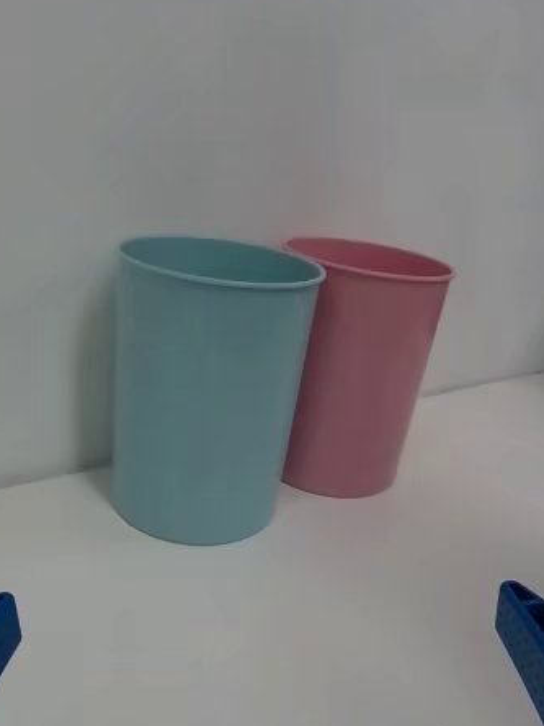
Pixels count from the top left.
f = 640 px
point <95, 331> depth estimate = 21.6 inches
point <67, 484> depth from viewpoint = 21.8 inches
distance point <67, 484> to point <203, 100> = 13.6 inches
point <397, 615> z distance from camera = 17.4 inches
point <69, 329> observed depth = 21.0 inches
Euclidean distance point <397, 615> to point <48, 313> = 14.0 inches
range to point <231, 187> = 23.3 inches
